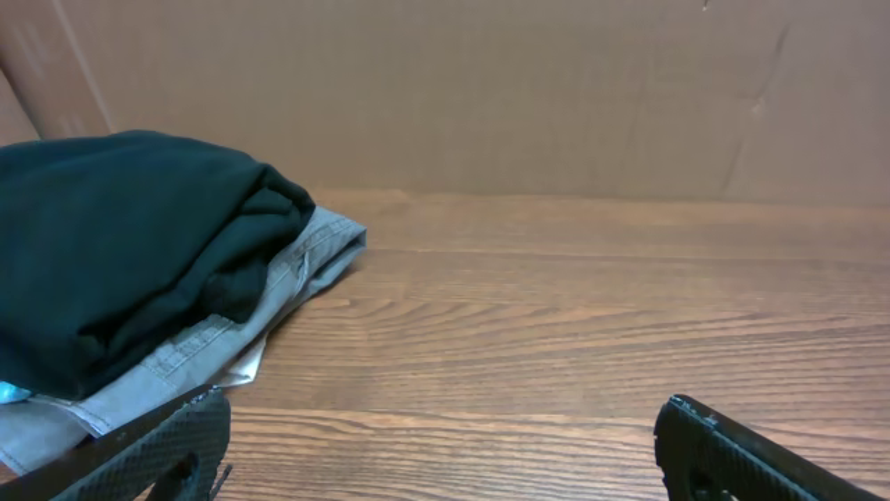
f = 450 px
Horizontally, the grey garment @ (x=47, y=423) is offset from the gripper to the left.
The straight-line distance between the gripper tips and the dark cloth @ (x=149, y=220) is twenty-six centimetres.
The up/down offset of the grey garment @ (x=47, y=423) from the tool axis, in the tool frame, is twelve centimetres down.
